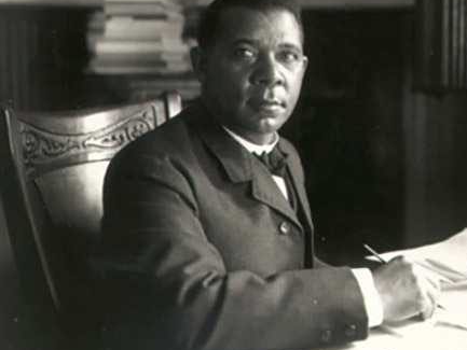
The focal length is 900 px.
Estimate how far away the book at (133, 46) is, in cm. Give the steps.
Edges: (92, 46), (163, 46)
Physical size: about 26.9 cm
Size in pixels = 163 - 92 = 71 px
Distance from the camera = focal length * physical size / size in pixels = 900 * 26.9 / 71 = 341.0 cm
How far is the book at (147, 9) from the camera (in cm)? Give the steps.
Edges: (103, 9), (182, 11)
Physical size: about 30.3 cm
Size in pixels = sqrt((182 - 103)^2 + (11 - 9)^2) = 79 px
Distance from the camera = focal length * physical size / size in pixels = 900 * 30.3 / 79 = 345.2 cm
